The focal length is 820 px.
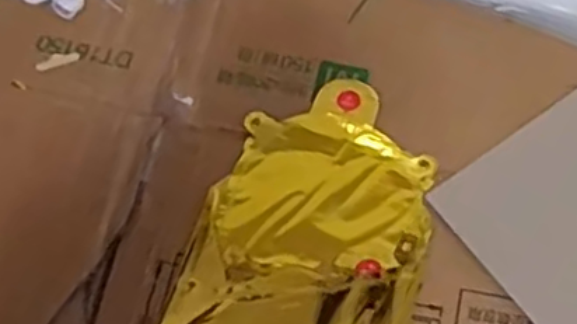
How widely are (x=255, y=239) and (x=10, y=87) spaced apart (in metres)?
0.188

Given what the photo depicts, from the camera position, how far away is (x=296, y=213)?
50.5 centimetres

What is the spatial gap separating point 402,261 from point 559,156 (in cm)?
13.0

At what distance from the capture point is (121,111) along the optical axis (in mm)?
546

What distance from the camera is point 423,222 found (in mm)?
496

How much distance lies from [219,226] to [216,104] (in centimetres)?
8.5

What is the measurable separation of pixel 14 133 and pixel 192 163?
11.2 cm

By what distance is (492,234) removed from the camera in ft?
1.625

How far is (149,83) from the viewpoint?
55.6cm

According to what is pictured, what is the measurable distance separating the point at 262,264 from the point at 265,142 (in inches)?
3.22

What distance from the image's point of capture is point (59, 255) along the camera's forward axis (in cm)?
50.7

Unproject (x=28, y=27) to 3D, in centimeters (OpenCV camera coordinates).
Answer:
(-17.1, -8.8, 57.7)

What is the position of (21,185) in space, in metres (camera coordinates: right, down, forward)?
(-0.162, 0.016, 0.527)

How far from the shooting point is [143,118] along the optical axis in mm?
544

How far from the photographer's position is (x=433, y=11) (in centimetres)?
56.8

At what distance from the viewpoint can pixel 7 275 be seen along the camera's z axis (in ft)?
1.652

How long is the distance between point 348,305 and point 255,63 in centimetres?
17.9

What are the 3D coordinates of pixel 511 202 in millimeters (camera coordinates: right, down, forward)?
(141, 25, 503)
